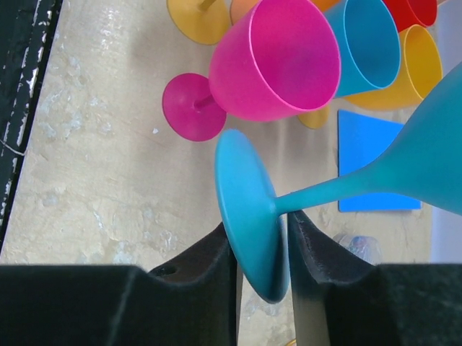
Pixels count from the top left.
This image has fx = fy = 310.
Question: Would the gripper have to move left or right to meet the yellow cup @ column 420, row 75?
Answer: Right.

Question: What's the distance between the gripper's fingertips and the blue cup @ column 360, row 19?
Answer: 235 millimetres.

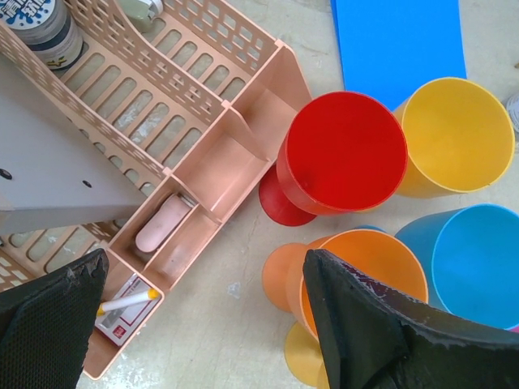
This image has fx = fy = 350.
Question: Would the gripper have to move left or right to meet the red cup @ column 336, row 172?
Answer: Right.

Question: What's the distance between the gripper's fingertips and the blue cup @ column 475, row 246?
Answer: 234 millimetres.

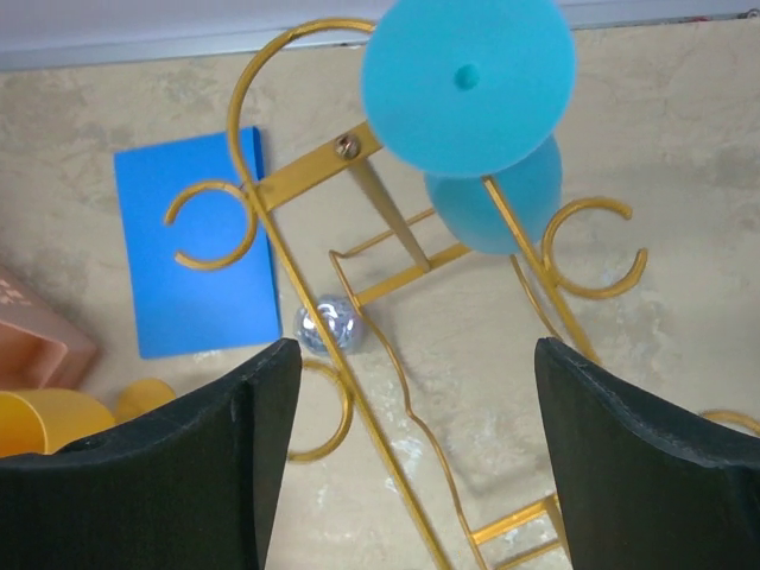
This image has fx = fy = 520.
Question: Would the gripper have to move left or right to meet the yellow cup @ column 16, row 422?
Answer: Left.

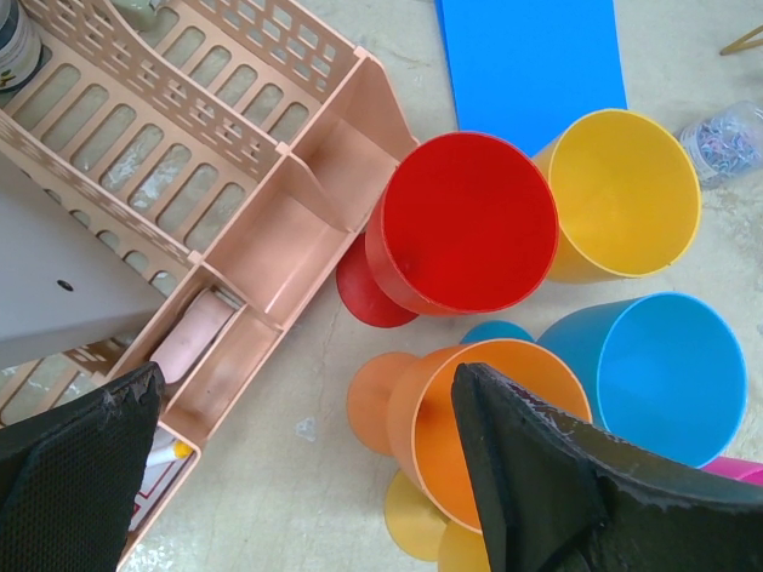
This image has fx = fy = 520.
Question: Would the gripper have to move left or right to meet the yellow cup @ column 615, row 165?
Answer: Right.

